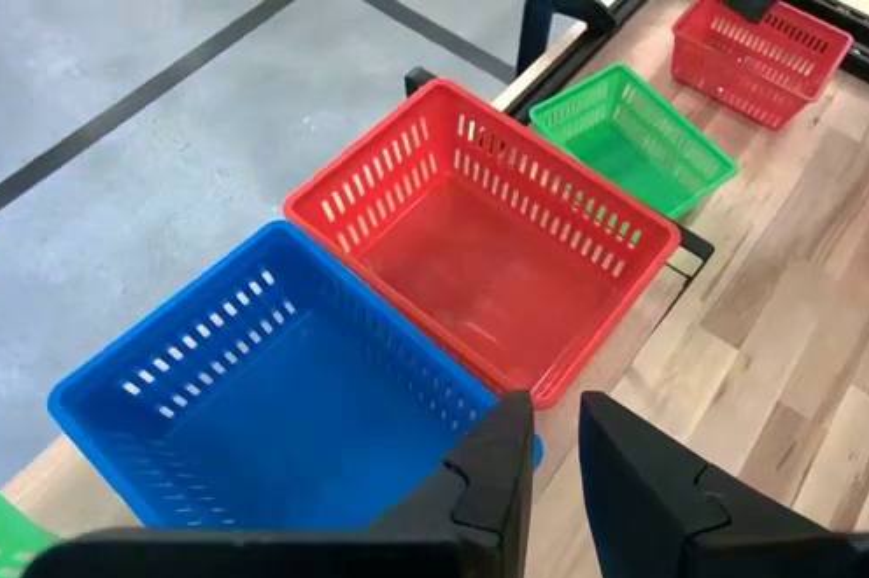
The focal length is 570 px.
Straight-line range from the fingertips to the blue basket at pixel column 274, row 394: 20.2 cm.
In this image, the red basket at pixel column 482, row 254 sits on the gripper's left.
